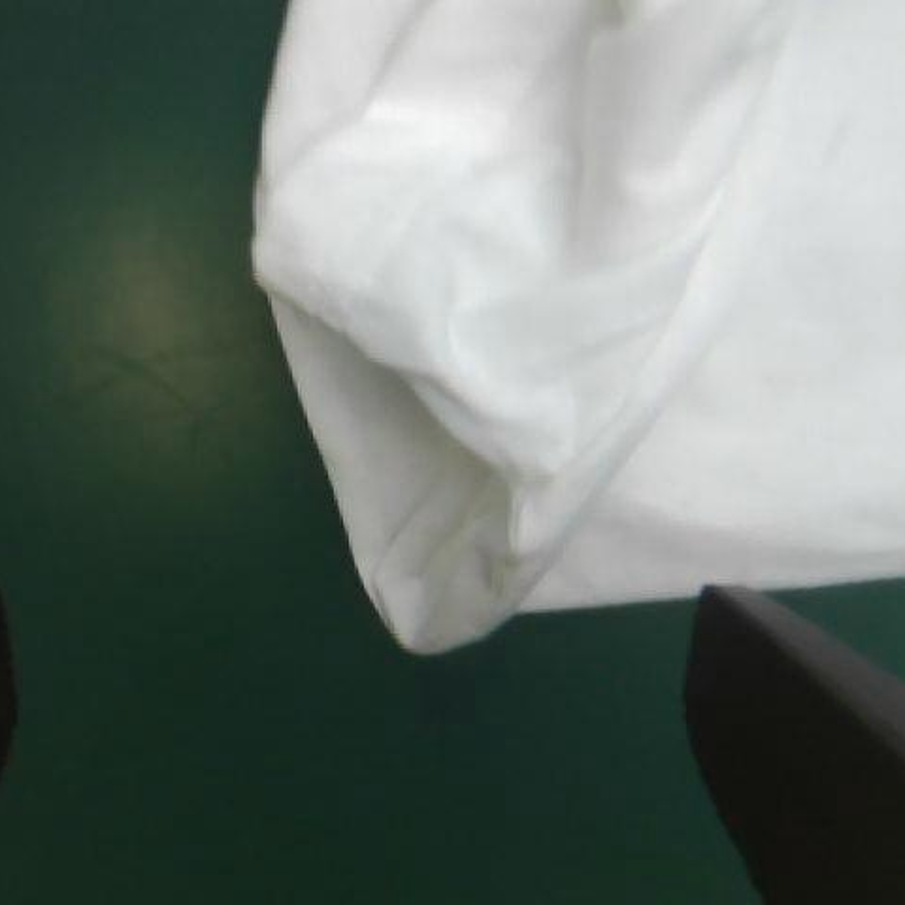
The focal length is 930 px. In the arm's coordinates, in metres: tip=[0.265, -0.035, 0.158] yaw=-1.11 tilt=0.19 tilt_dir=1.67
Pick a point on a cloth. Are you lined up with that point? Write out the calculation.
Cloth: pixel (608, 264)
Going straight down, the gripper lands at: (419, 445)
Gap right in the image ≈ 0.036 m
Gap up in the image ≈ 0.039 m
Image right, in the arm's axes = (cos(yaw), sin(yaw)) = (cos(-1.11), sin(-1.11)) = (0.445, -0.896)
Image up, in the arm's axes = (-sin(yaw), cos(yaw)) = (0.896, 0.445)
Move = gap right * image right + gap up * image up = 0.036 * (0.445, -0.896) + 0.039 * (0.896, 0.445) = (0.051, -0.015) m
Goal = tip + move = (0.265, -0.035) + (0.051, -0.015) = (0.316, -0.050) m
Distance to move = sqrt(0.051^2 + (-0.015)^2) = 0.053 m
Lined up (within 0.02 m)? 0.053 >= 0.02, so no
